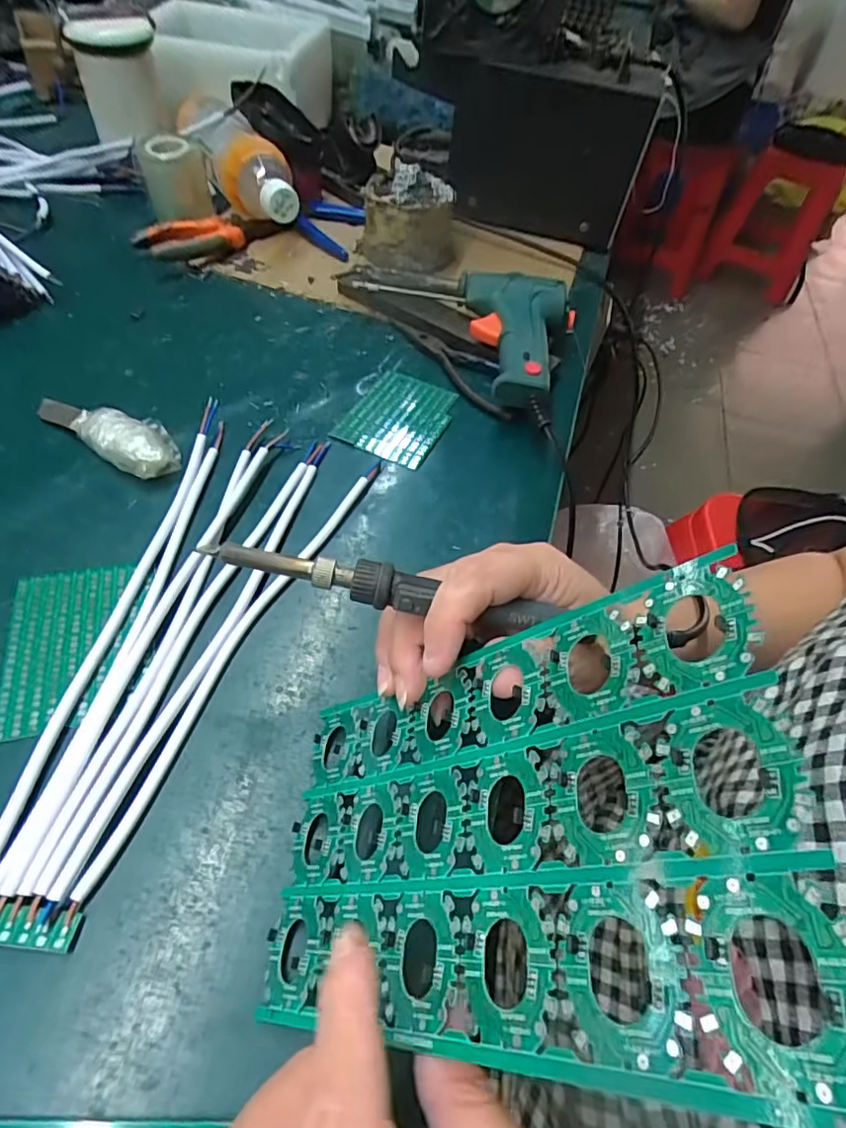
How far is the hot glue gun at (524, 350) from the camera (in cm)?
44.0
